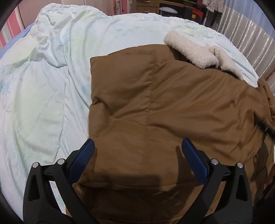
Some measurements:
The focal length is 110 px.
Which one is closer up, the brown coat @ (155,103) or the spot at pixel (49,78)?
The brown coat @ (155,103) is in front.
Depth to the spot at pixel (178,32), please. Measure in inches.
It's roughly 12.7 in from the lens.
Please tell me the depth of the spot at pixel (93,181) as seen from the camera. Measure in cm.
Estimated at 10.7 cm.
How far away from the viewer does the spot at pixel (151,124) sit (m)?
It's roughly 0.143 m from the lens.
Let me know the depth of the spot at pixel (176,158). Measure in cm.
Close to 11.3 cm.
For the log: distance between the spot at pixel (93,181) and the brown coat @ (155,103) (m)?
Looks like 0.137 m.
